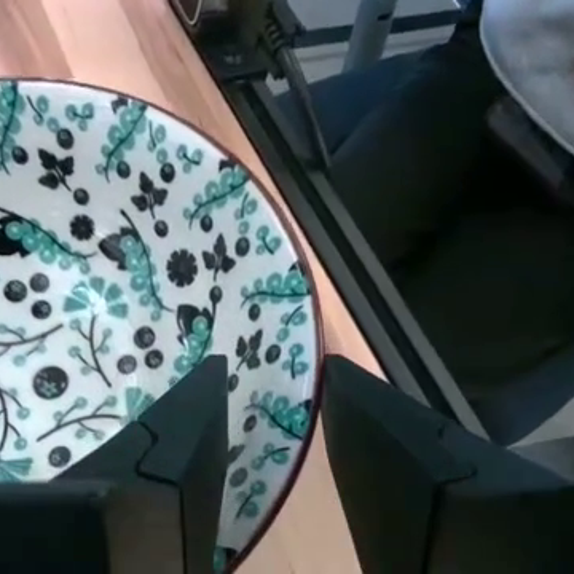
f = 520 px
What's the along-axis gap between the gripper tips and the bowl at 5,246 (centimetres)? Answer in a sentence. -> Along the gripper's pointing direction, the bowl at 5,246 lies ahead of the fingertips by 3.0 cm.
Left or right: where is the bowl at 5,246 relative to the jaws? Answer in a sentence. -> Measured against the claw, the bowl at 5,246 lies left.
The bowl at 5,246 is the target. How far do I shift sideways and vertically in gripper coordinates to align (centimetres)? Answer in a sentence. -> To line the gripper up with the bowl at 5,246 in its own frame, it should move 6.7 cm to the left and 2.2 cm up.
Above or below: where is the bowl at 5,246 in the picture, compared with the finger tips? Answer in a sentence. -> The bowl at 5,246 appears above the finger tips in the picture.
